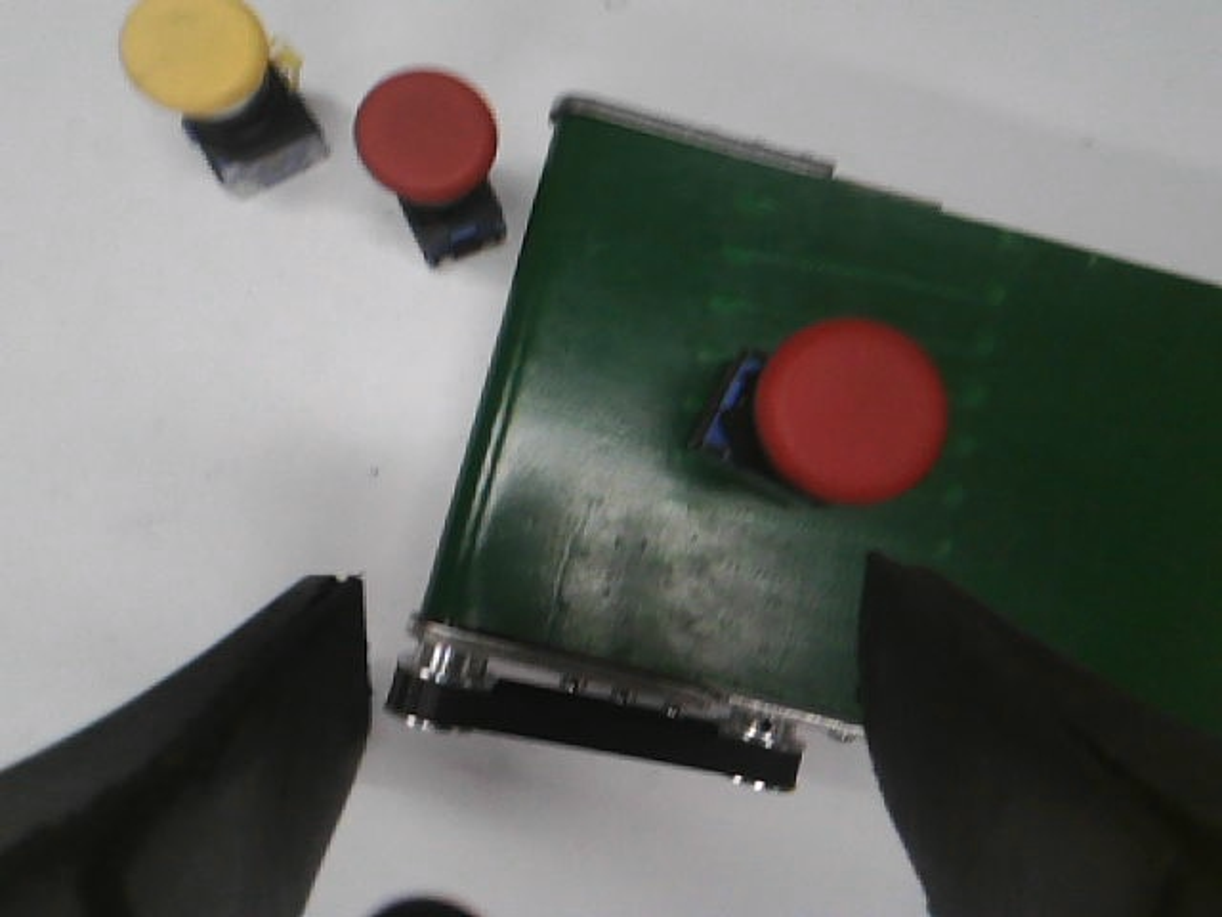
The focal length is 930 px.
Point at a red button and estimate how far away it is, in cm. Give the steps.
Position in the image: (850, 396)
Opposite edges: (755, 410), (948, 410)
Span in pixels = 948 - 755 = 193 px
Real span: about 4.1 cm
Distance = focal length * real span / span in pixels = 930 * 4.1 / 193 = 19.8 cm
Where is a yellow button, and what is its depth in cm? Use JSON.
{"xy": [193, 52], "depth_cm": 25.1}
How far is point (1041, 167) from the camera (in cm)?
34.5
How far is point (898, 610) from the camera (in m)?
0.110
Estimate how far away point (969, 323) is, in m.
0.264
